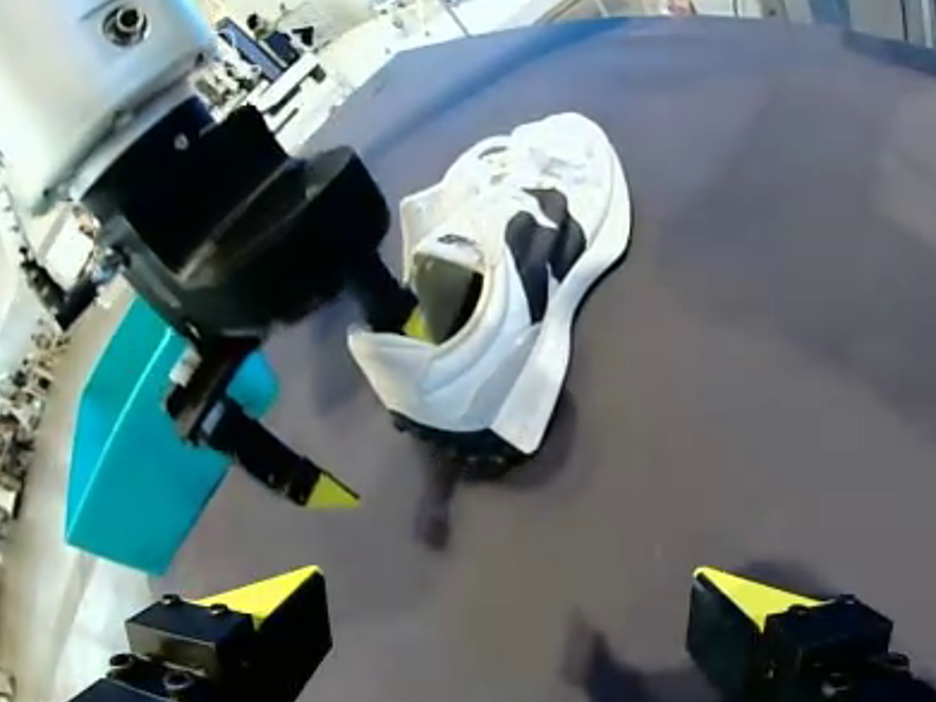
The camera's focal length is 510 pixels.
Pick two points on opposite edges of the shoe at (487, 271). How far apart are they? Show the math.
Physical size: about 12.2 cm
Opposite edges: (403, 234), (576, 310)
Size in the image = sqrt((576 - 403)^2 + (310 - 234)^2) = 189 px
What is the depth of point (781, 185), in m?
0.306
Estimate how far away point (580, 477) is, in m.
0.288
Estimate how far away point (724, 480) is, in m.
0.244
